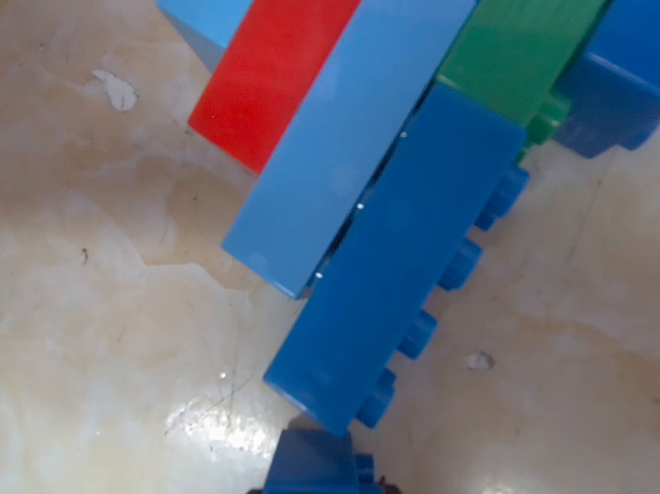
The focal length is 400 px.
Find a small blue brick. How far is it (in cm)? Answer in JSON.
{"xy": [404, 249], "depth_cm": 7.7}
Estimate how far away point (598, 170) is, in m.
0.103
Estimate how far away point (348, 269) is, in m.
0.078
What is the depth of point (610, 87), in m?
0.076
